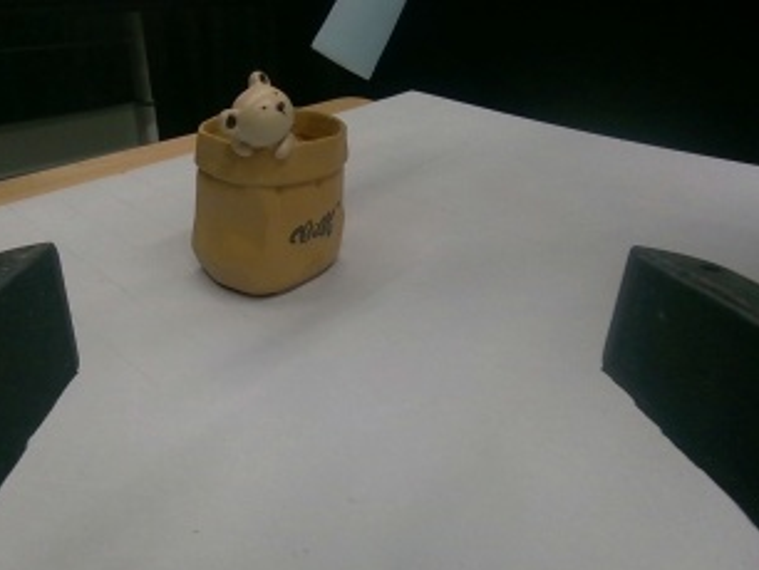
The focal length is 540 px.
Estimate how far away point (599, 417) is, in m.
0.215
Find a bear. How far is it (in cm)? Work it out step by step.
Position in the image: (254, 112)
Opposite edges: (235, 148), (287, 95)
Size in pixels = sqrt((287 - 235)^2 + (148 - 95)^2) = 74 px
True size: about 3.2 cm
Depth = focal length * true size / size in pixels = 540 * 3.2 / 74 = 23.4 cm
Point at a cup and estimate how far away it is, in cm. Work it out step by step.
Position in the image: (269, 209)
Opposite edges: (264, 296), (273, 86)
Size in pixels = sqrt((273 - 264)^2 + (296 - 86)^2) = 210 px
True size: about 10.0 cm
Depth = focal length * true size / size in pixels = 540 * 10.0 / 210 = 25.7 cm
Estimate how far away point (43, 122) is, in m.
1.618
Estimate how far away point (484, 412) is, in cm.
21.6
